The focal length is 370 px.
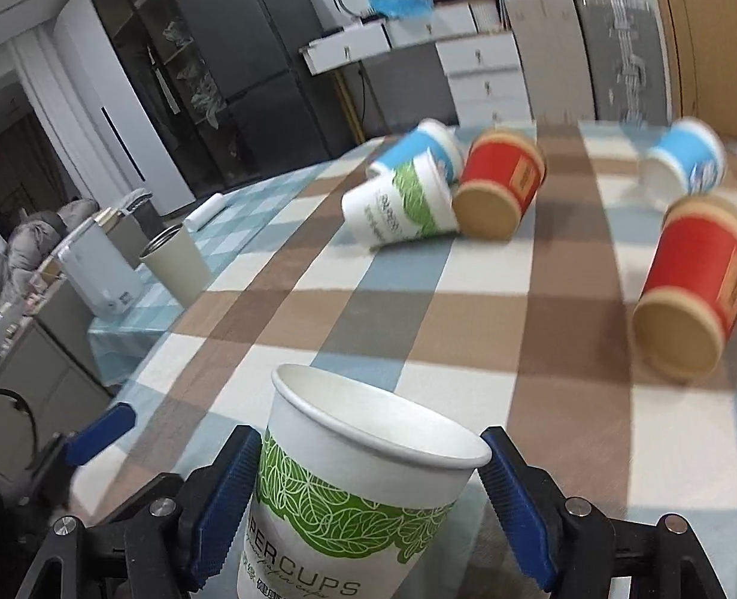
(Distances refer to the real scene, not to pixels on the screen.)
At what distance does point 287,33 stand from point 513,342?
7.164 feet

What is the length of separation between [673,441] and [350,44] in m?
1.937

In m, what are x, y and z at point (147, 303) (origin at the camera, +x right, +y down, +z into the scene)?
(-0.494, -0.004, 0.719)

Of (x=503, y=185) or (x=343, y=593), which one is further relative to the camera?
(x=503, y=185)

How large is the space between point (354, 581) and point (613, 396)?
0.497ft

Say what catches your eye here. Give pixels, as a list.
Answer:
- green leaf band (352, 521)

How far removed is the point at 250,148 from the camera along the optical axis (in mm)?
2209

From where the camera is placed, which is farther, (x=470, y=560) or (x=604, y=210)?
(x=604, y=210)

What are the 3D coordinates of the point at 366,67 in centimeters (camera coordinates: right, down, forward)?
(-1.5, -148.6, 201.1)

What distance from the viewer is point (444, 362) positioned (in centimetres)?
20.3

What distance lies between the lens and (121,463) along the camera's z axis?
0.228 m

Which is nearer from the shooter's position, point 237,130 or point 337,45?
point 337,45

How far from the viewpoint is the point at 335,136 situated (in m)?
2.089

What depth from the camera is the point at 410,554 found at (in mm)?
79

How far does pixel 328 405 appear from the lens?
0.114m

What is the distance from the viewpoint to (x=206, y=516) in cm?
6.3

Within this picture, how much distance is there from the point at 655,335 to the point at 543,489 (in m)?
0.125

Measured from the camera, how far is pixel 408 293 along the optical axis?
0.847ft
